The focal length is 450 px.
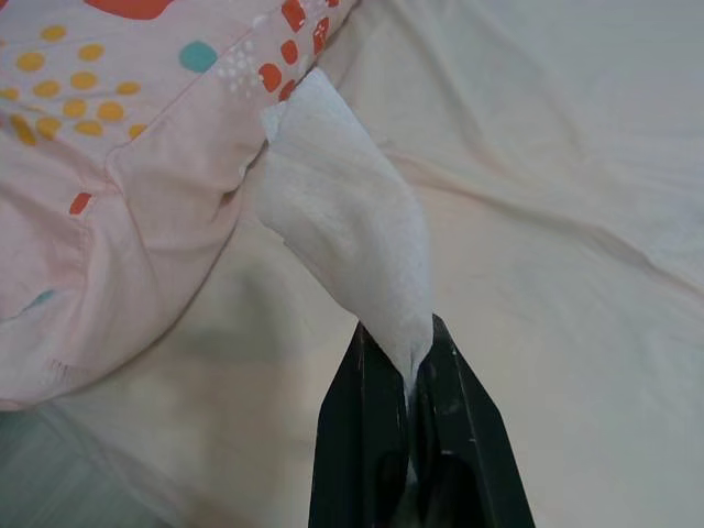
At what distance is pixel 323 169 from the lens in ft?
0.29

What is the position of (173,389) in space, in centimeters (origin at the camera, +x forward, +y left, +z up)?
(33.9, 13.4, -9.7)

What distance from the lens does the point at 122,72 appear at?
0.30 metres

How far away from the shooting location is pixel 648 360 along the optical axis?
35.7 cm

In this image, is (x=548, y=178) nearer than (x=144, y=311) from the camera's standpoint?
No

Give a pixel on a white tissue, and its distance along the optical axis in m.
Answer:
(342, 226), 0.085 m

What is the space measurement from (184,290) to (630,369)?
0.35m

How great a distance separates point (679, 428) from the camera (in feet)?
1.09

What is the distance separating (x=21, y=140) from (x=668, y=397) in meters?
0.47

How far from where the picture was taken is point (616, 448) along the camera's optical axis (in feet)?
1.06

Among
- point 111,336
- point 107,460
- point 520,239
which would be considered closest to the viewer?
point 111,336

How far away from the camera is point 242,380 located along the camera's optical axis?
0.34 meters

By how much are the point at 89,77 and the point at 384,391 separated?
1.027ft

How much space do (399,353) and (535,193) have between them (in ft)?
1.32

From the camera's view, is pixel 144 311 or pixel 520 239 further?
pixel 520 239

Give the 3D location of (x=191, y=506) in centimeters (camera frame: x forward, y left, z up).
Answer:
(31.5, 11.1, -17.1)

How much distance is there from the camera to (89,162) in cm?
26.2

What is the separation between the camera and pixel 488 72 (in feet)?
1.70
